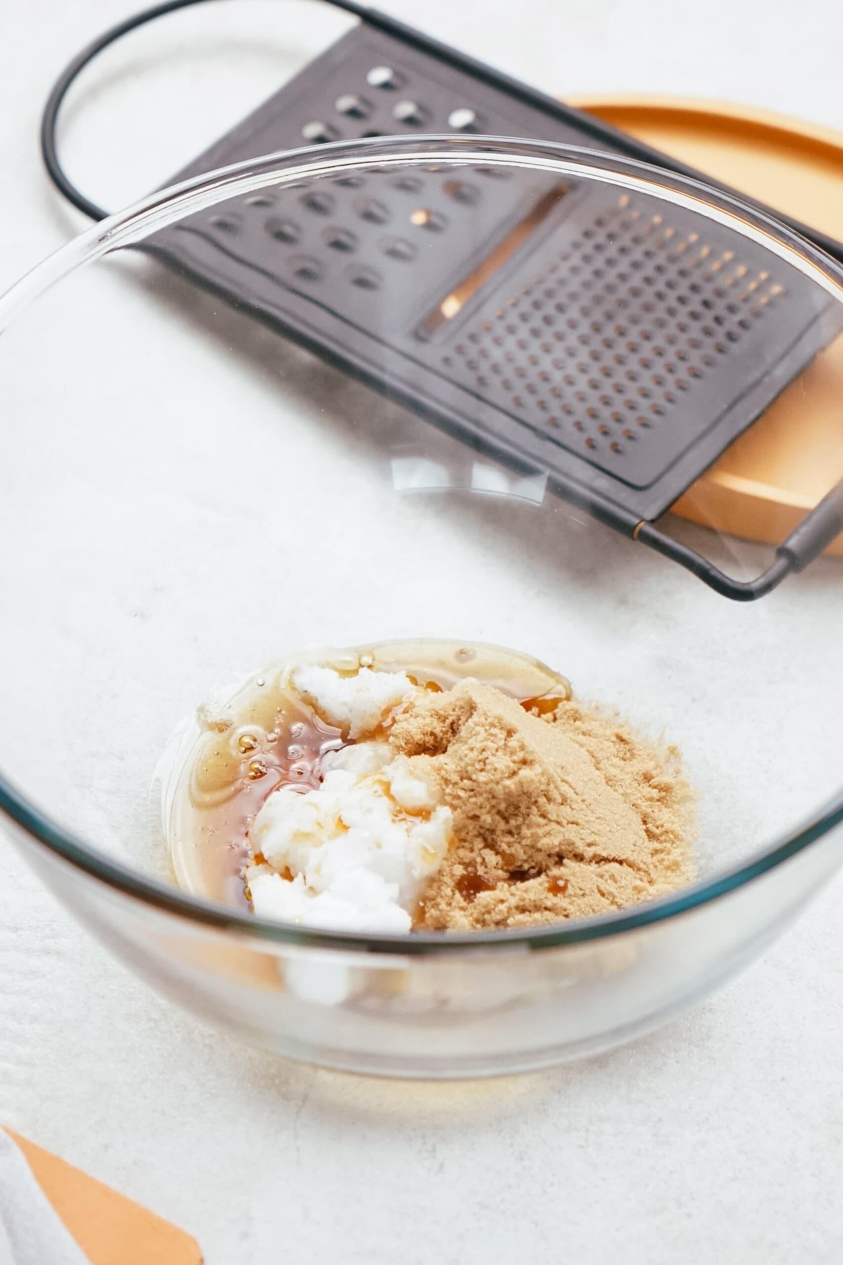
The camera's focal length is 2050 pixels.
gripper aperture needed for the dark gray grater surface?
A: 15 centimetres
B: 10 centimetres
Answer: B
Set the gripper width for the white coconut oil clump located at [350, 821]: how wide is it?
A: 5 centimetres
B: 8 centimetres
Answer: A
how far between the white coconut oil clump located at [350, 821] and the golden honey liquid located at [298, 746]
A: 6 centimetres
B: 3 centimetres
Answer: A
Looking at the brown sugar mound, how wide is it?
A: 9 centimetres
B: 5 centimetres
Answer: A
